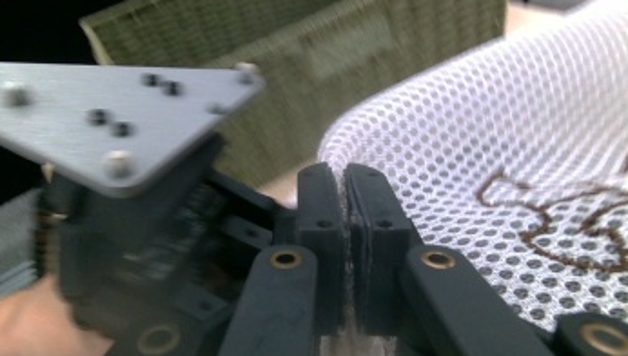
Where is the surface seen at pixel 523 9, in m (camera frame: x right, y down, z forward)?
(0.256, -0.205, 0.484)

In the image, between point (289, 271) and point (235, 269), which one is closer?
point (289, 271)

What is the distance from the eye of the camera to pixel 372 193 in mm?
92

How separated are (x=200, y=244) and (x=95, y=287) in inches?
1.44

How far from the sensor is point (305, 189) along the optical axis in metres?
0.095

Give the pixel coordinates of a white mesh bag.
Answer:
[554, 164]

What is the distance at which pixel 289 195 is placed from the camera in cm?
33.4

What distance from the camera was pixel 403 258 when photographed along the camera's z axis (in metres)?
0.078

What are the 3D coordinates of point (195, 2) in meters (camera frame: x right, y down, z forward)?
(-0.147, -0.216, 0.477)

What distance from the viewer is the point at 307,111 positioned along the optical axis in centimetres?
33.5

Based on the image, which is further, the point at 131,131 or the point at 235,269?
the point at 235,269

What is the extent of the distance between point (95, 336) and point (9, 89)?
9.2 centimetres

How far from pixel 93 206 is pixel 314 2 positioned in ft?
1.710

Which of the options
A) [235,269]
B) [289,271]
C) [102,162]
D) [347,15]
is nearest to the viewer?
[289,271]

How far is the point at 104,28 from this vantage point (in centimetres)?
43.9

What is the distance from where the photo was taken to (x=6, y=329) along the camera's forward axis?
16.6cm

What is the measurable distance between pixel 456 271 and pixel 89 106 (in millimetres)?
94

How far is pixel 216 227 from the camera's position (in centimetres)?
15.2
